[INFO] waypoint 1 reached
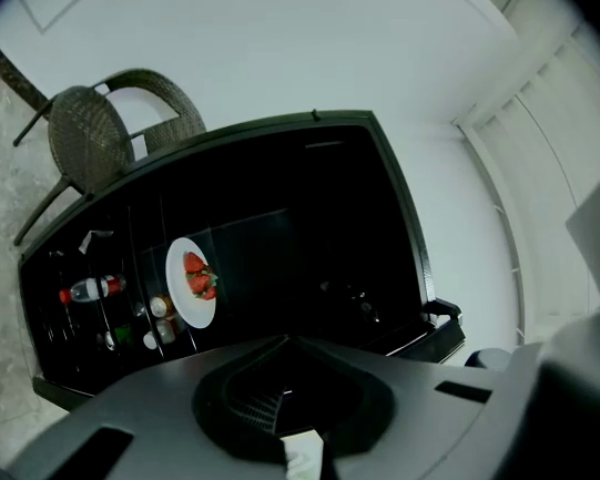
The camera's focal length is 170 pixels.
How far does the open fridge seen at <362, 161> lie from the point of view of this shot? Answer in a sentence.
I'd estimate 271 millimetres.

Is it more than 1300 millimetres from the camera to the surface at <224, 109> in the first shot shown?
No

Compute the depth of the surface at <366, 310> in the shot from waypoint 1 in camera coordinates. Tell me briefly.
Approximately 244 millimetres.

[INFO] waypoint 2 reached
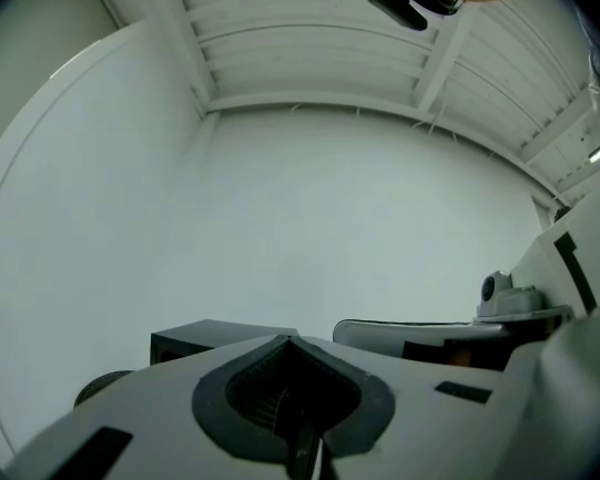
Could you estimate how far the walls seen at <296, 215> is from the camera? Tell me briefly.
Close to 1002 millimetres.

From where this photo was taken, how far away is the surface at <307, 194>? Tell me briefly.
Roughly 1054 millimetres.

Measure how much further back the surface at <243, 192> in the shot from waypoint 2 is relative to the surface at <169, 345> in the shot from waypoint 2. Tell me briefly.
Estimated 779 millimetres.

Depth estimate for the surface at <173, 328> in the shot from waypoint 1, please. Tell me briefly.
324 millimetres or so.

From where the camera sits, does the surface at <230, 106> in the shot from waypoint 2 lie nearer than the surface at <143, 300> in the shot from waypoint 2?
No

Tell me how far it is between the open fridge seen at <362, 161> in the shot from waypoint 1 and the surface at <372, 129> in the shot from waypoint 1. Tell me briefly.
Around 56 millimetres, point to point.

